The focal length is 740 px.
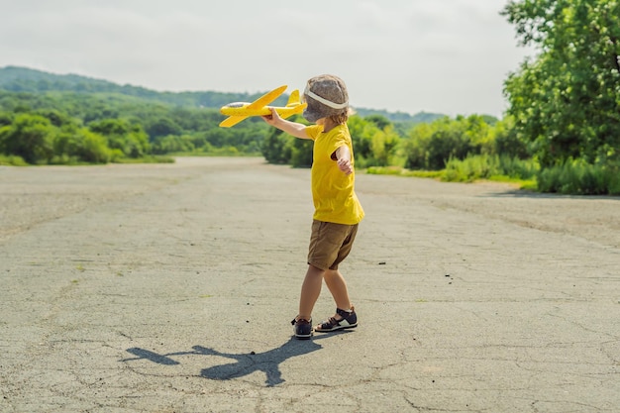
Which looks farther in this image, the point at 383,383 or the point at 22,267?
the point at 22,267

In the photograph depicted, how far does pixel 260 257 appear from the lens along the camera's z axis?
8750mm

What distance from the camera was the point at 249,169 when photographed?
56750mm

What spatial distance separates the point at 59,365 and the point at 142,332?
0.88m

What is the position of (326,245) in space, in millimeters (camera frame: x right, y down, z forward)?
(108, 256, 4898)

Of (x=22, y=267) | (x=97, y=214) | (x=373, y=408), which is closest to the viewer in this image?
(x=373, y=408)

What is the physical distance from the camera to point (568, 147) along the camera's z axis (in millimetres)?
25750

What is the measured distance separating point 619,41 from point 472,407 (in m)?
22.4

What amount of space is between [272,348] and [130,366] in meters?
0.90

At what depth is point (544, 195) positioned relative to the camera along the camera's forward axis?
71.9ft

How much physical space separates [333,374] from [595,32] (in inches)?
895

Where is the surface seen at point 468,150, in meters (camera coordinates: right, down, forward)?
(9.65, -3.43, 44.81)

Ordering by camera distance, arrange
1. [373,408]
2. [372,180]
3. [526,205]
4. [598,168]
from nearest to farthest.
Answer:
[373,408], [526,205], [598,168], [372,180]

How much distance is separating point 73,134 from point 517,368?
263 ft

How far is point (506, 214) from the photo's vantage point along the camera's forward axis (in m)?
14.7

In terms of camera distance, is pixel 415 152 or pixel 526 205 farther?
pixel 415 152

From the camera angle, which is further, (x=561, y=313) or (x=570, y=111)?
(x=570, y=111)

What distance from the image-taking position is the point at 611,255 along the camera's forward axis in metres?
8.78

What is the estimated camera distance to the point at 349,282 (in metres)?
7.05

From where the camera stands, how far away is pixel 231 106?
206 inches

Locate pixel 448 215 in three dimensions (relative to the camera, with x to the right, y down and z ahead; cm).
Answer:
(272, 18, 1456)

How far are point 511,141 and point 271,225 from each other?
30842mm

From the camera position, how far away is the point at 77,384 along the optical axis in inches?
150
